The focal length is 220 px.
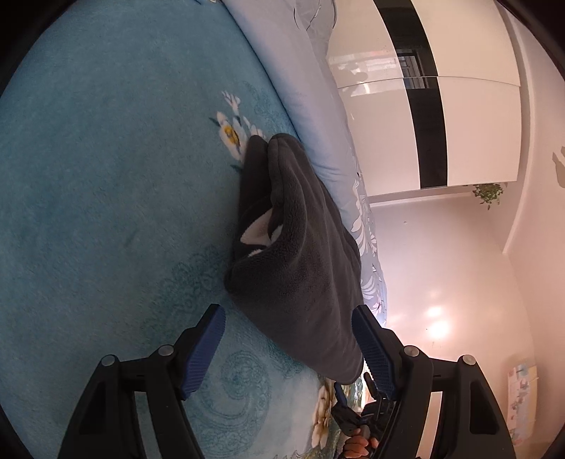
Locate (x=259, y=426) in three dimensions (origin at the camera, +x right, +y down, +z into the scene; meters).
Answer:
(-0.026, 0.173, 0.157)

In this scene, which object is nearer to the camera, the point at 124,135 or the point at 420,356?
the point at 420,356

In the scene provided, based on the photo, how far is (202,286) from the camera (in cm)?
14.2

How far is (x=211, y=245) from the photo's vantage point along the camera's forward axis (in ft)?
0.52

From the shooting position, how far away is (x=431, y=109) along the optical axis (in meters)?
1.14

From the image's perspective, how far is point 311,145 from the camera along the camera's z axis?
1.212ft

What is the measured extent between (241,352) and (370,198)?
12.417ft

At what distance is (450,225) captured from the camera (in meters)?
2.52

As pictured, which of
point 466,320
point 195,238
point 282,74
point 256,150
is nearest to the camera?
point 195,238

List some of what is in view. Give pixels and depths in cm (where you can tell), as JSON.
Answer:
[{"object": "teal floral blanket", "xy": [106, 177], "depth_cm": 8.2}, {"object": "dark fleece", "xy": [300, 254]}]

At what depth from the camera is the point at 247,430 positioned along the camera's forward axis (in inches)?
5.55

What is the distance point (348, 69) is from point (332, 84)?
578 mm

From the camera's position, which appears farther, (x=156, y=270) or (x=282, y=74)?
(x=282, y=74)

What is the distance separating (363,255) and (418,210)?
3121 millimetres

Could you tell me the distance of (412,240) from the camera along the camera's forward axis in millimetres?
2702

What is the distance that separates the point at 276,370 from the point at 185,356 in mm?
162

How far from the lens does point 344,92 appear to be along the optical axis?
1.24m

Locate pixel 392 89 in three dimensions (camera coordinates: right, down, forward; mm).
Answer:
(771, -1154, 1120)
